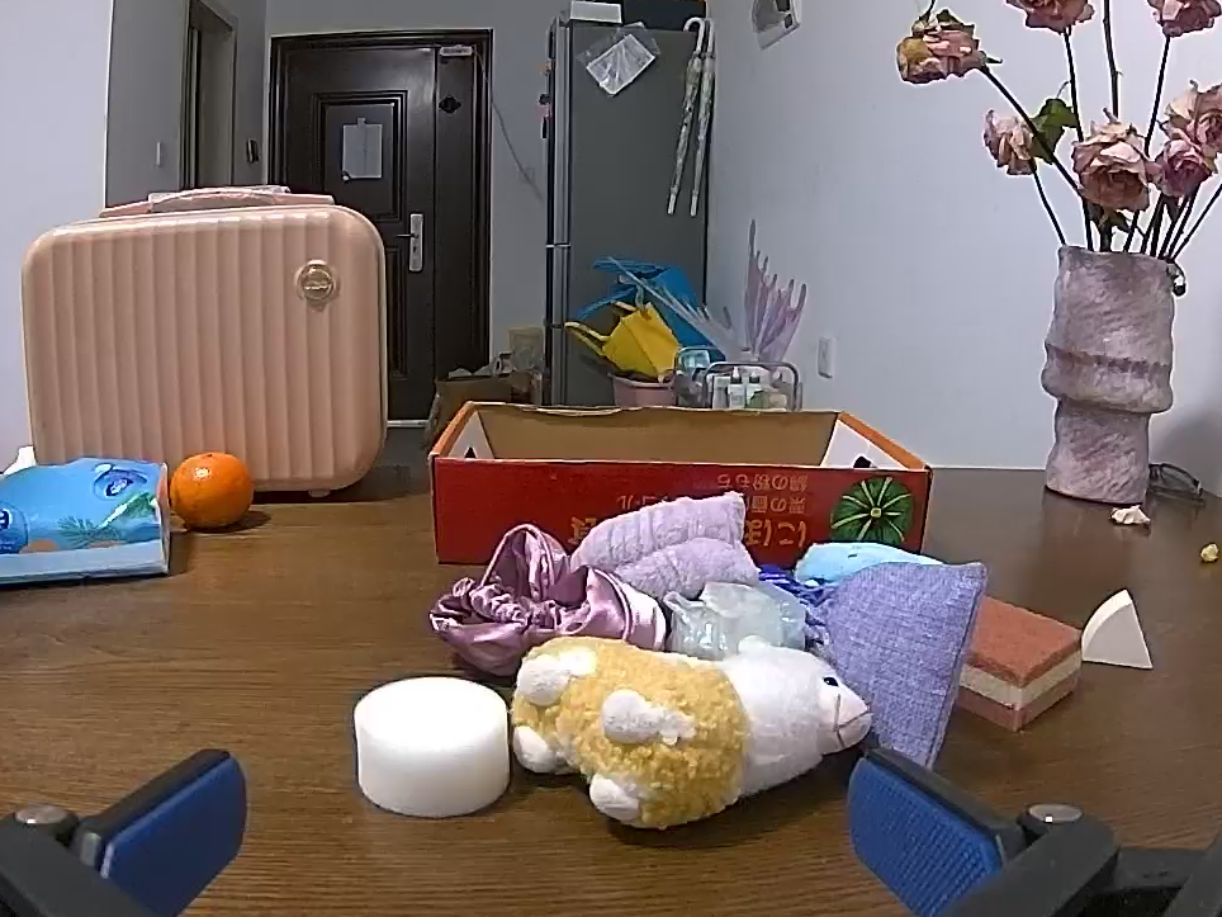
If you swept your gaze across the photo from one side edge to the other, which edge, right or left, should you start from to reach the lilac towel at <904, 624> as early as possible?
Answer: right
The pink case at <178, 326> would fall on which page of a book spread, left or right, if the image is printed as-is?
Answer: left
